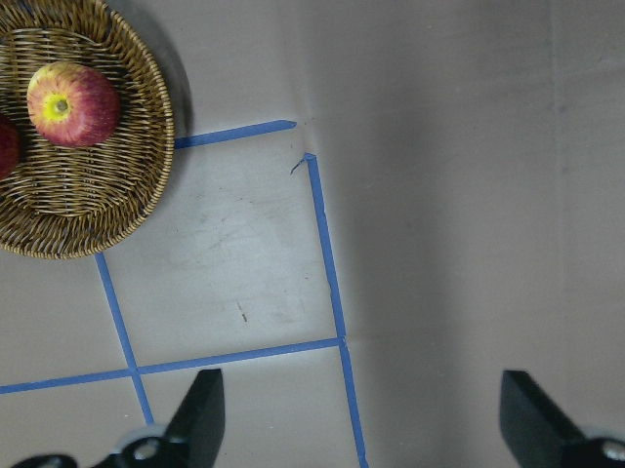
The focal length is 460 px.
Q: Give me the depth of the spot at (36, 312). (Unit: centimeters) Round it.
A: The spot at (36, 312) sits about 49 cm away.
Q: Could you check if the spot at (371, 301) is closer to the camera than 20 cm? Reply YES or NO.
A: NO
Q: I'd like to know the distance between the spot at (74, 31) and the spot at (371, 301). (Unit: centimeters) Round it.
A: Looks like 39 cm.
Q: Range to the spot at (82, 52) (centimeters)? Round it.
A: 42 cm or so.
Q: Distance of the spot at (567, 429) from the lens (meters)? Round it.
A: It's 0.10 m away.
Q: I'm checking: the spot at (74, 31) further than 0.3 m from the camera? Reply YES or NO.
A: YES
